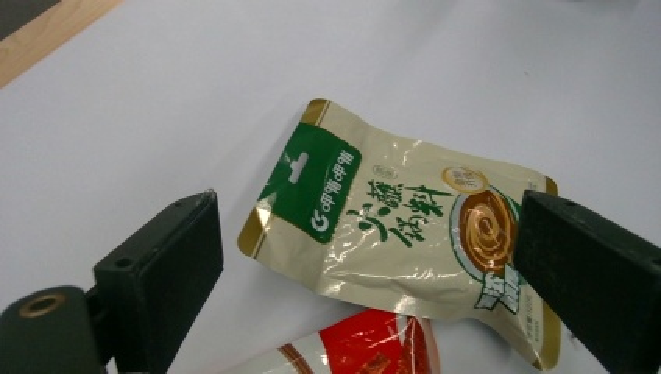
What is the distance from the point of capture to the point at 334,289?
0.18 metres

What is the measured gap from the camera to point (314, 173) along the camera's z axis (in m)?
0.21

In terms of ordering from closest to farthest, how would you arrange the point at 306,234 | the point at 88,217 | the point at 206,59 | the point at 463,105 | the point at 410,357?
the point at 410,357
the point at 306,234
the point at 88,217
the point at 463,105
the point at 206,59

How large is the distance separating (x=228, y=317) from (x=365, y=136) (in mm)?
149

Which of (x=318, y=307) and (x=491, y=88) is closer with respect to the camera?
(x=318, y=307)

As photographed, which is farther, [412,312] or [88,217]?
[88,217]

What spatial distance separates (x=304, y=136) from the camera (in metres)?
0.22

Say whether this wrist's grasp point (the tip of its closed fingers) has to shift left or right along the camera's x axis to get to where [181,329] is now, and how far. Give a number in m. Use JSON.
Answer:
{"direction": "left", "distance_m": 0.043}

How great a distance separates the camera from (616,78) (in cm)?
26.7

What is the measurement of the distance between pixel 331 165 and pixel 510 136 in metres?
0.14

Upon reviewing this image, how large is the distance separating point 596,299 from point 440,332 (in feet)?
0.45

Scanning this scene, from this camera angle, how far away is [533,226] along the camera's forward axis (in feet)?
0.29

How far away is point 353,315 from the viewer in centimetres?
18.4

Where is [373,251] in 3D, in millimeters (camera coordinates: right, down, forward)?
(24, 37, 194)

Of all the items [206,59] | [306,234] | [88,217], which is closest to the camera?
[306,234]

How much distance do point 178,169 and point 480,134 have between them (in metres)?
0.22

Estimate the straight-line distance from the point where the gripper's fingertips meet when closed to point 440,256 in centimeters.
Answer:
9.3

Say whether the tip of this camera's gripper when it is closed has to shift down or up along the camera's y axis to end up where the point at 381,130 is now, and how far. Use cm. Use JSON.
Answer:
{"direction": "up", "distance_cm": 5.0}

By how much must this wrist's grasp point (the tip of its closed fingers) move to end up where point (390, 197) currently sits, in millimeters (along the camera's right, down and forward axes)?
(29, -1, 104)

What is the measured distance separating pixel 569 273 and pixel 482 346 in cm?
13.6

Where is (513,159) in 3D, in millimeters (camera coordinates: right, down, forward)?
(130, -20, 239)

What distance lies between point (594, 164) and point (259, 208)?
0.759 ft

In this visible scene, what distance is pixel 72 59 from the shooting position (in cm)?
29.0

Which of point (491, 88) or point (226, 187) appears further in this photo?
point (491, 88)

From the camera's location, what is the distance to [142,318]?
0.204ft

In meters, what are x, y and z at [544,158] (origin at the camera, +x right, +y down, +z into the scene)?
(0.152, -0.021, 0.238)

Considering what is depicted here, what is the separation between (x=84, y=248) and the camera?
0.22m
